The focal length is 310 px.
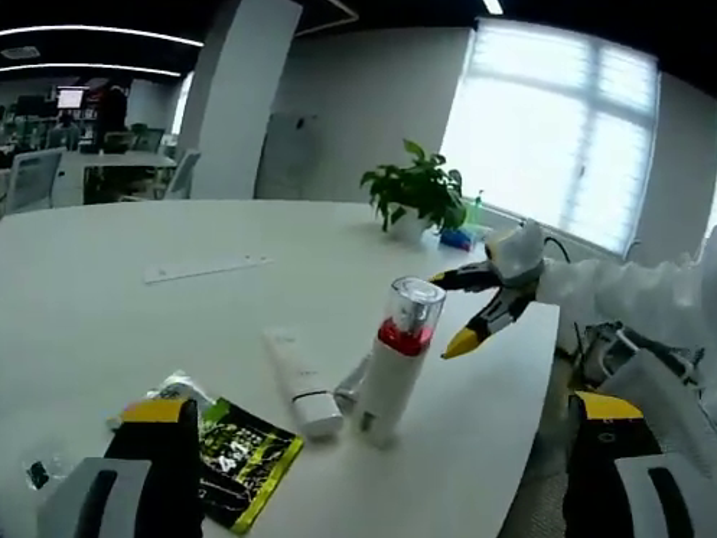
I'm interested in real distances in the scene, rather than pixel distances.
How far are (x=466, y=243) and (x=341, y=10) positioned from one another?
3.374 m

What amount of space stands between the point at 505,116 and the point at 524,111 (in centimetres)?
17.2

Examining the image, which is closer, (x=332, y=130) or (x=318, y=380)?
(x=318, y=380)

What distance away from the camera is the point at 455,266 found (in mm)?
951

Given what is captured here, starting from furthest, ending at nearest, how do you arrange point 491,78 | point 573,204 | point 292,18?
point 292,18 → point 491,78 → point 573,204

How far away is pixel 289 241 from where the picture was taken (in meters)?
0.796

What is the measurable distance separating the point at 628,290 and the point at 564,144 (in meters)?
2.266

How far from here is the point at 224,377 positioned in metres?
0.304

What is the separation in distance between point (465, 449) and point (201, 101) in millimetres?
3144

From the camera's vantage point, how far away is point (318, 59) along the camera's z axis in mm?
3126

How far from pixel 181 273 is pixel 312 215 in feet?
2.385

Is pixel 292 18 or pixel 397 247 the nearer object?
pixel 397 247

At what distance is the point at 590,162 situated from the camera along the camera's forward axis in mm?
1745

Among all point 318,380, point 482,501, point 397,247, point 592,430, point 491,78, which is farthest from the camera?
point 491,78

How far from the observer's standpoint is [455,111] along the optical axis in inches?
92.41

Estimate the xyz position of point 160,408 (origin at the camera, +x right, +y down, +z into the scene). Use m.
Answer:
(-0.069, 0.048, 0.081)

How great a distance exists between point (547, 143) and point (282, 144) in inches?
116.27

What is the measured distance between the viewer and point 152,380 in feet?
0.849

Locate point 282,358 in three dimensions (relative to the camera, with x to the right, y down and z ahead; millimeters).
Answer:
(-90, 103, 337)

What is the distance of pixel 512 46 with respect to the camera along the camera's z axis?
1.902m

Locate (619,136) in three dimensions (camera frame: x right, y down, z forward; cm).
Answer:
(200.5, -103.2, 154.4)

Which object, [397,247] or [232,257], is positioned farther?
[397,247]

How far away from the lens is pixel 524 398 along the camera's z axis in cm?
36.1
